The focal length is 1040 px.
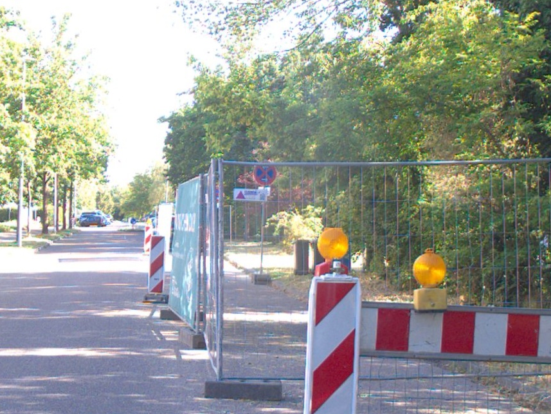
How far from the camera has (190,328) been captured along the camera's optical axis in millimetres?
12943

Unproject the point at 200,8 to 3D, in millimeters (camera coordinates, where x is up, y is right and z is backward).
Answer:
(4351, -1710, -23877)

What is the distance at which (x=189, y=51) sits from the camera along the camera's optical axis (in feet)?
87.3

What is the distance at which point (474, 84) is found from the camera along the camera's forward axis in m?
14.0

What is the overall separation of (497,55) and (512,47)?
0.20 meters

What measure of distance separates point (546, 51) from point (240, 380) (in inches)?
313

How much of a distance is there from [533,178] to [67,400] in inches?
315

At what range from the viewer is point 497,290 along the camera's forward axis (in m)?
15.8

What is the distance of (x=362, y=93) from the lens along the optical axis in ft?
57.6

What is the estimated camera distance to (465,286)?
16.5 m

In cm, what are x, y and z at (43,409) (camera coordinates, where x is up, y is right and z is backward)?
(-155, -186, -821)

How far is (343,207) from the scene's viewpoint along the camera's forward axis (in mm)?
23950

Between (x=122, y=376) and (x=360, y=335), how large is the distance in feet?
14.8

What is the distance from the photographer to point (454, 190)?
15.6 metres

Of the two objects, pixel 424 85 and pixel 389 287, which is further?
pixel 389 287

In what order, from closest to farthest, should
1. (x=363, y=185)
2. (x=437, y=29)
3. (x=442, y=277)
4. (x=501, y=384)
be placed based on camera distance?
(x=501, y=384) → (x=437, y=29) → (x=442, y=277) → (x=363, y=185)

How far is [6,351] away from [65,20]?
68.6m

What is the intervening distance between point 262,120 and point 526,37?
12.6 meters

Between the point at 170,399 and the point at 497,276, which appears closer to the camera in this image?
the point at 170,399

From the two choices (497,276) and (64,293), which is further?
(64,293)

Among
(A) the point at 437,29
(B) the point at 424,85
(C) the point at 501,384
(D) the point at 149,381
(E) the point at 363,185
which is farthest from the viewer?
(E) the point at 363,185

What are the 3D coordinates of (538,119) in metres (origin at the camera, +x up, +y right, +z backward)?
(1.17, 3.65, -15.07)

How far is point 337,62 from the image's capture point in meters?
19.4
